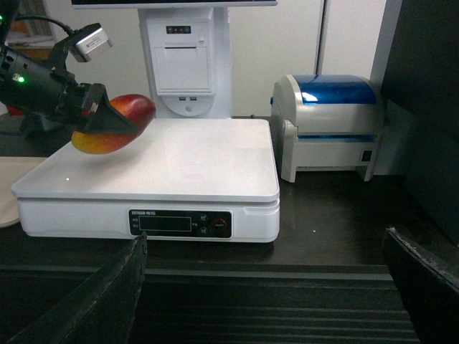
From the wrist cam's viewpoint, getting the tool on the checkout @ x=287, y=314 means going down.
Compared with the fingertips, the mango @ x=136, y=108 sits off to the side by one hundred fifty millimetres to the left.
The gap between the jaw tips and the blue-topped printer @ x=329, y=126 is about four hundred thirty millimetres.
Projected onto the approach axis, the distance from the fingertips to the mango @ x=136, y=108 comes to three hundred thirteen millimetres.
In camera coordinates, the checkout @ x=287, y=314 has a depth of four hundred nineteen millimetres.
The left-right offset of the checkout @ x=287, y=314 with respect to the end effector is sixty-one millimetres to the right.
